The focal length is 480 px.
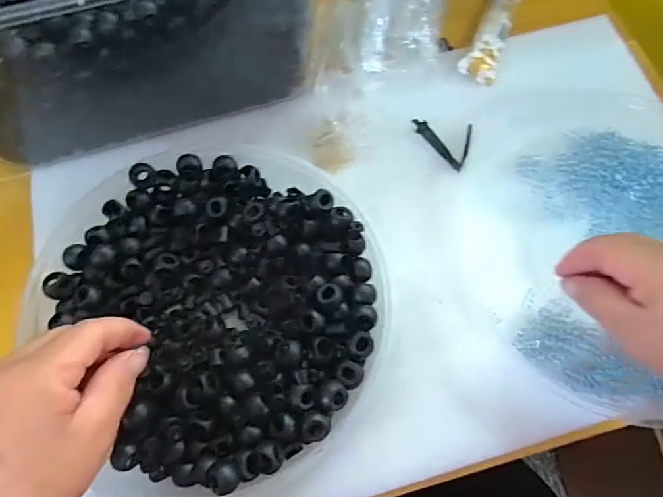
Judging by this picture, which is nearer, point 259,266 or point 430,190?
point 259,266

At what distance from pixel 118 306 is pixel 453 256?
0.234 m

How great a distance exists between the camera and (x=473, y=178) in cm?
37.4

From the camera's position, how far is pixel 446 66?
417mm

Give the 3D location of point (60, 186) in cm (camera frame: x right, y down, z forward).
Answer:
(-20.6, -4.7, 37.5)

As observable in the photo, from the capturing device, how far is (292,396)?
28.5 centimetres

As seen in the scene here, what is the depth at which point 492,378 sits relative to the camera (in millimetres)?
325

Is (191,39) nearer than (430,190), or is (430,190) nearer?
(191,39)

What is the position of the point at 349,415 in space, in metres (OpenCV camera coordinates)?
(0.013, 0.119, 0.345)

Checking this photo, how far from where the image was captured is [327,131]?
0.394 m

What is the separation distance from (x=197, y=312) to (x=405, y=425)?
0.540 feet

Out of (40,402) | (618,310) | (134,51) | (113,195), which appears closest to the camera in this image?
(40,402)

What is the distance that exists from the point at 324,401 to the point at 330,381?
0.013 metres

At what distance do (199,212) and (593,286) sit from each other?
26.7cm

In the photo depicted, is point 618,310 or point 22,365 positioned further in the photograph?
point 618,310

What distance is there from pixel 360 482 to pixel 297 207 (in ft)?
0.634

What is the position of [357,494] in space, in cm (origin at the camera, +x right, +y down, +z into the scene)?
(1.9, 16.6, 32.8)

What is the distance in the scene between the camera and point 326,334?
0.305 meters

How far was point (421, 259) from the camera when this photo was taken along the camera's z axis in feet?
1.163

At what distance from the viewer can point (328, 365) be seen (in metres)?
0.294

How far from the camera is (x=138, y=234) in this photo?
0.339m

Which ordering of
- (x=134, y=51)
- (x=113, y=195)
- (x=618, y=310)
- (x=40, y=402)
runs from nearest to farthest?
(x=40, y=402)
(x=618, y=310)
(x=134, y=51)
(x=113, y=195)

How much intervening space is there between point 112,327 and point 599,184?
354mm
